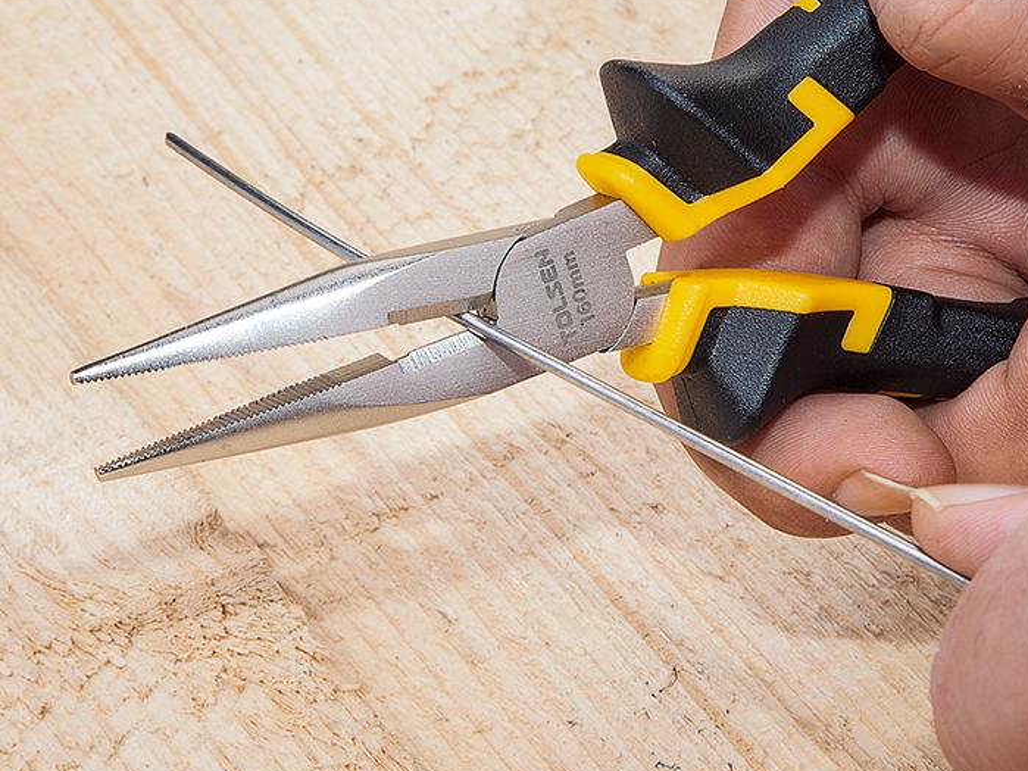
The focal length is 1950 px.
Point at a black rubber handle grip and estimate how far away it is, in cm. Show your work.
Pixel: (818, 361)
Edge pixels: (674, 384), (1024, 322)
Apparent size = √((1024 − 674)² + (384 − 322)²) = 355 px
Real size ≈ 4.2 cm
Depth = focal length × real size / apparent size = 1950 × 4.2 / 355 = 23.1 cm
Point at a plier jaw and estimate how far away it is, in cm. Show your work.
Pixel: (388, 289)
Edge pixels: (97, 470), (653, 236)
Apparent size = √((653 − 97)² + (470 − 236)²) = 603 px
Real size ≈ 6.6 cm
Depth = focal length × real size / apparent size = 1950 × 6.6 / 603 = 21.3 cm
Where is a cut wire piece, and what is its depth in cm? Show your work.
Pixel: (602, 386)
Edge pixels: (172, 144), (966, 580)
Apparent size = √((966 − 172)² + (580 − 144)²) = 906 px
Real size ≈ 9.7 cm
Depth = focal length × real size / apparent size = 1950 × 9.7 / 906 = 20.9 cm
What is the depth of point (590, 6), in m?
0.284
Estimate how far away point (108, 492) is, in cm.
23.6
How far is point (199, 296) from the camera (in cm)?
25.2
